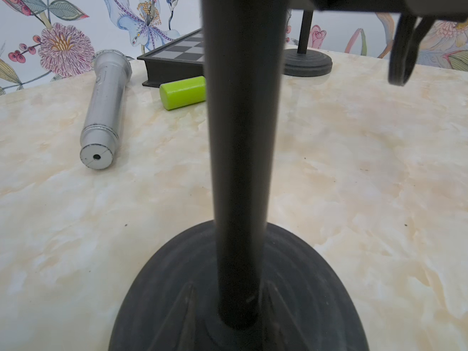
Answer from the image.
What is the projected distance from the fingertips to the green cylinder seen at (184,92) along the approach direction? 9.6 in
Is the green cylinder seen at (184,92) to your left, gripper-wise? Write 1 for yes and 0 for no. 1
